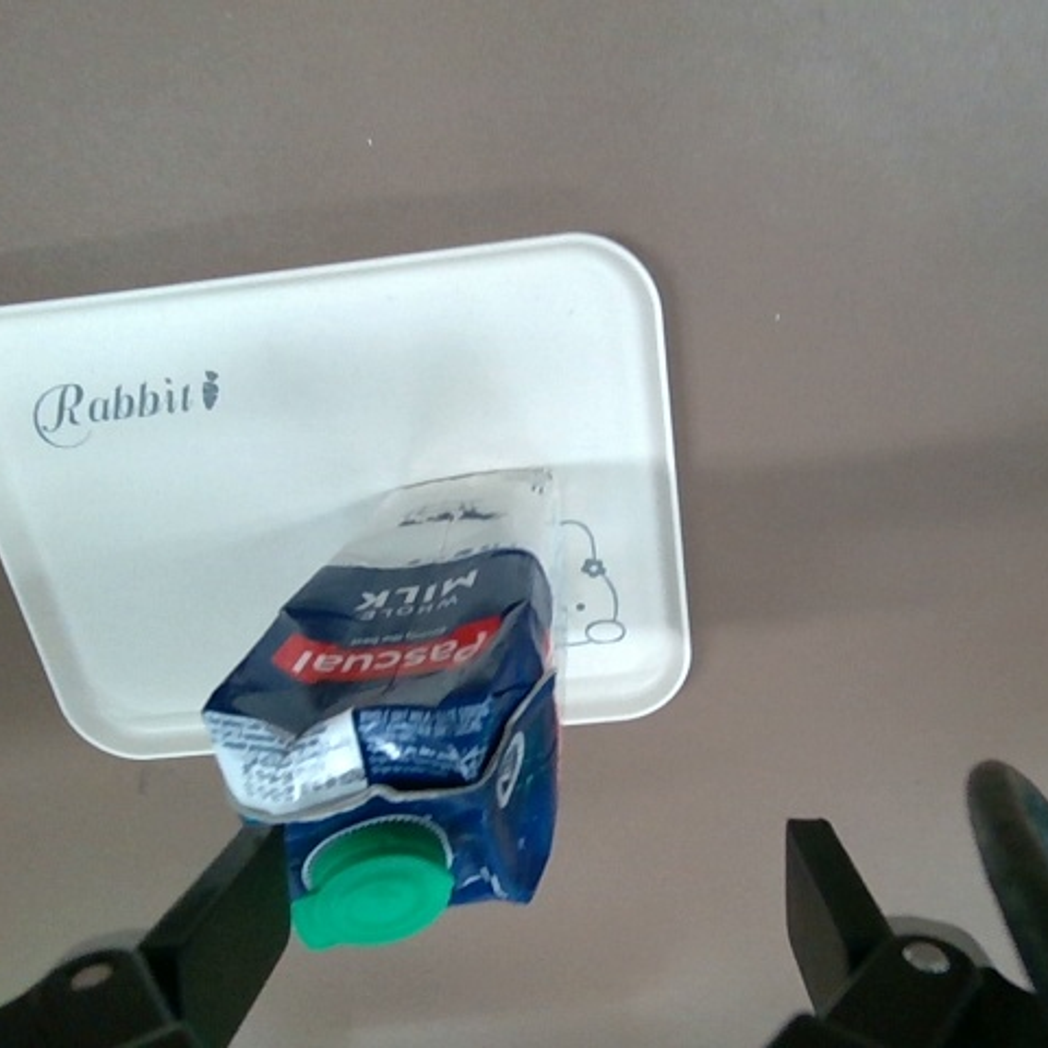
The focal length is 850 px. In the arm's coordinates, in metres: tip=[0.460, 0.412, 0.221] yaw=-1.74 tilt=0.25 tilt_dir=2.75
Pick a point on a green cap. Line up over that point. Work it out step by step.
Green cap: at (380, 878)
Going straight down, the gripper lands at: (559, 688)
Error right in the picture ≈ -0.035 m
Error up in the picture ≈ -0.019 m
Picture right, in the arm's axes = (cos(yaw), sin(yaw)) = (cos(-1.74), sin(-1.74)) = (-0.168, -0.986)
Picture up, in the arm's axes = (-sin(yaw), cos(yaw)) = (0.986, -0.168)
Move = error right × picture right + error up × picture up = -0.035 × (-0.168, -0.986) + (-0.019) × (0.986, -0.168) = (-0.013, 0.038) m
Target = tip + move = (0.460, 0.412) + (-0.013, 0.038) = (0.447, 0.450) m
Distance to move = √((-0.013)² + 0.038²) = 0.040 m
Lined up already (within 0.02 m)? 0.040 ≥ 0.02, so no
